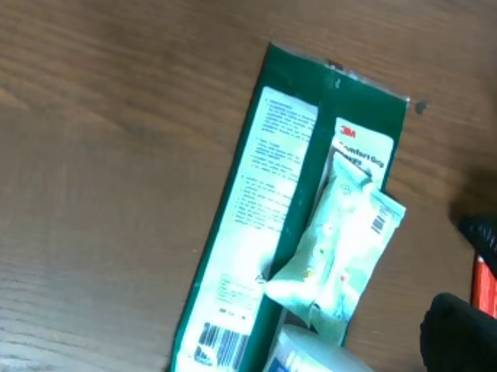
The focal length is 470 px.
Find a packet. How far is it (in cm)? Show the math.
Pixel: (319, 284)
Edge pixels: (302, 319), (370, 176)
Apparent size = sqrt((370 - 302)**2 + (319 - 176)**2) = 158 px
Real size ~ 13.0 cm
Distance = focal length * real size / apparent size = 470 * 13.0 / 158 = 38.7 cm
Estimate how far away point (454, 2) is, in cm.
47.1
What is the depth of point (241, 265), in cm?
37.1
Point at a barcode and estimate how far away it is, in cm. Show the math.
Pixel: (222, 342)
Edge pixels: (199, 341), (242, 355)
Apparent size = sqrt((242 - 199)**2 + (355 - 341)**2) = 45 px
Real size ~ 3.5 cm
Distance = focal length * real size / apparent size = 470 * 3.5 / 45 = 36.6 cm
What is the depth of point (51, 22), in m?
0.38
